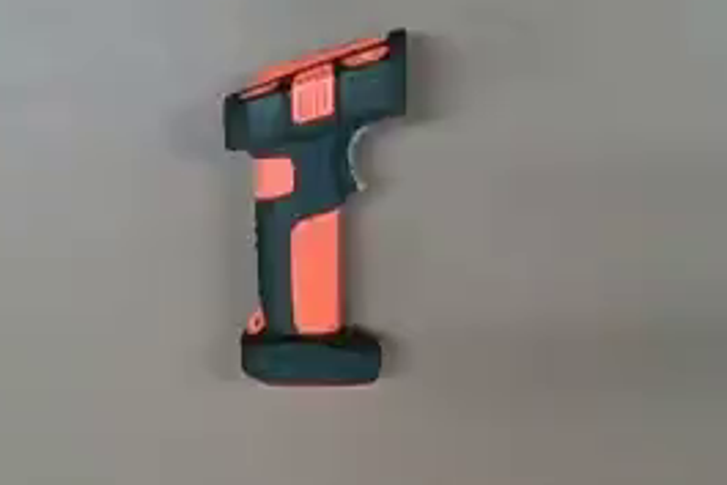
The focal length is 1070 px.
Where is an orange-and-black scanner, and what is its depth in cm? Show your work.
Pixel: (300, 116)
Endpoints: (316, 56), (316, 384)
Size in the image = 384 - 56 = 328 px
Physical size ~ 18.4 cm
Depth = focal length * physical size / size in the image = 1070 * 18.4 / 328 = 60.0 cm
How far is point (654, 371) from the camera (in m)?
0.616
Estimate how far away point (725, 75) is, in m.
0.582
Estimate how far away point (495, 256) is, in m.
0.610
